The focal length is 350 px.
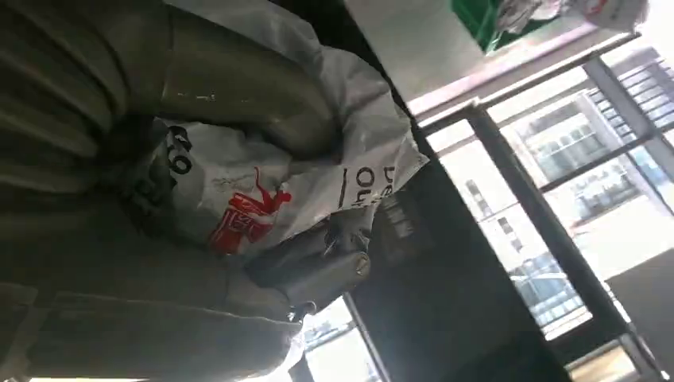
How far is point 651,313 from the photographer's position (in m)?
2.438

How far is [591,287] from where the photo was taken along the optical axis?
2666 millimetres

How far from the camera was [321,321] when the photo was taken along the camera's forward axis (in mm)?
2864

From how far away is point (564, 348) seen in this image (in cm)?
259.2

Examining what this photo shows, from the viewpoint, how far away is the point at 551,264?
9.242 ft

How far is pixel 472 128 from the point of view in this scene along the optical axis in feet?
10.362

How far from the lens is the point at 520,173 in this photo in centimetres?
287.0

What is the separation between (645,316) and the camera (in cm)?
245.2
